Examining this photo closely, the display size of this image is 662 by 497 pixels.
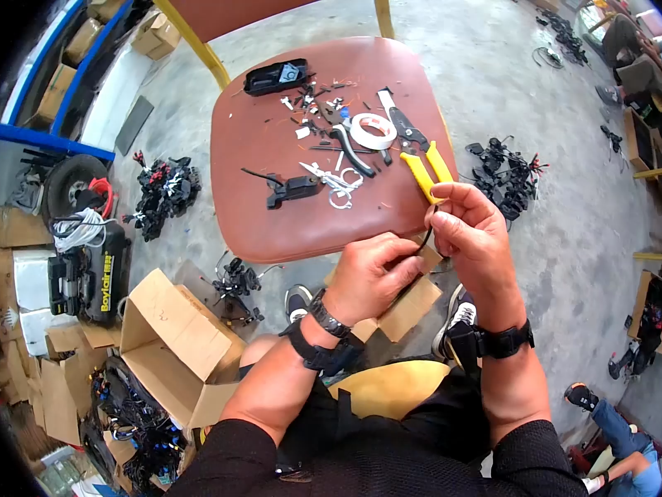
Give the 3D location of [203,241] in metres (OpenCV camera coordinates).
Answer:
(-0.495, -0.029, 0.900)

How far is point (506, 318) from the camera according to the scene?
23.3 cm

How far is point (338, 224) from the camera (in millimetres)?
343

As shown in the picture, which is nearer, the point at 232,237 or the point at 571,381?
the point at 232,237

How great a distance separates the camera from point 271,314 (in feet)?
2.796

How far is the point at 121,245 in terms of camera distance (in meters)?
0.932

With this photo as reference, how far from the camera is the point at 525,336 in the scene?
0.219m

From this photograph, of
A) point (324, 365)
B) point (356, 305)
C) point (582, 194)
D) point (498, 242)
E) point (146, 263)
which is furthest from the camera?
point (146, 263)

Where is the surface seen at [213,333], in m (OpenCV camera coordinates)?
(-0.343, 0.243, 0.651)

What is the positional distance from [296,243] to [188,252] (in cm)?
81.2

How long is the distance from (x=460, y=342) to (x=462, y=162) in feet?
2.170

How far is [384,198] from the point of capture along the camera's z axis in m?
0.330

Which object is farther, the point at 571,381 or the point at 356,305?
the point at 571,381

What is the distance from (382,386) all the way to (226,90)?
2.386ft

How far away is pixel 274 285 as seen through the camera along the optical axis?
853 mm

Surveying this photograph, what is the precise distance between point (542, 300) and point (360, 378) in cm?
70.8

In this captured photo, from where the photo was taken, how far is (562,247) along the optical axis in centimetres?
63.5

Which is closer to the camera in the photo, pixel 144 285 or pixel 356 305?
pixel 356 305

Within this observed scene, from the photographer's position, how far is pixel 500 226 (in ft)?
0.727

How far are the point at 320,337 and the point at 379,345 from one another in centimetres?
60.2

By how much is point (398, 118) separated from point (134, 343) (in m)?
1.044

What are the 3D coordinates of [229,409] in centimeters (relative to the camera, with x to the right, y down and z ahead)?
(-14.3, 21.7, 27.5)

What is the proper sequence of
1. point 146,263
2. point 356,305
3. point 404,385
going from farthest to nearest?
point 146,263 > point 404,385 > point 356,305
